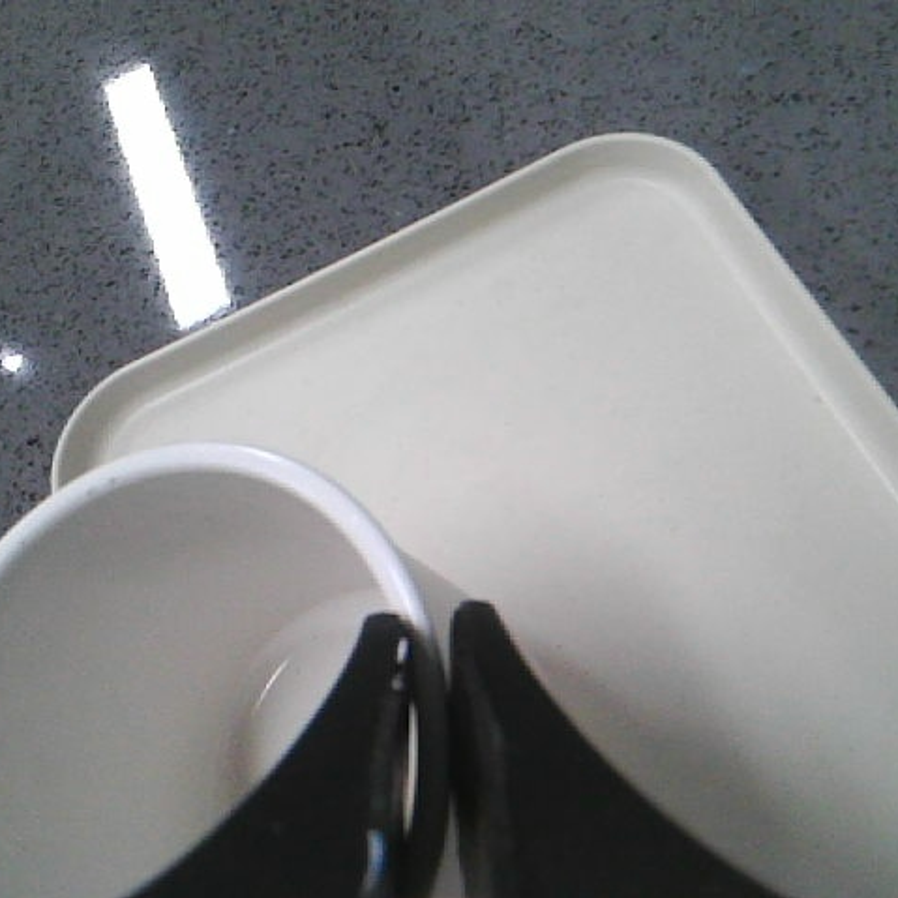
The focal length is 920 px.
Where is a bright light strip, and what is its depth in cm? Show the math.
Pixel: (169, 188)
Opposite edges: (138, 204), (191, 187)
Apparent span = sqrt((191 - 138)^2 + (204 - 187)^2) = 56 px
Physical span ≈ 2.1 cm
Distance from the camera = focal length * physical span / apparent span = 920 * 2.1 / 56 = 34.5 cm
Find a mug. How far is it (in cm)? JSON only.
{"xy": [113, 657], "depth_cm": 16.5}
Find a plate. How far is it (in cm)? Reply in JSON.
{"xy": [673, 471], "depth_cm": 25.0}
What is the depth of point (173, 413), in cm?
29.8
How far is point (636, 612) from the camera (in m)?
0.237
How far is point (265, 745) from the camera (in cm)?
18.8
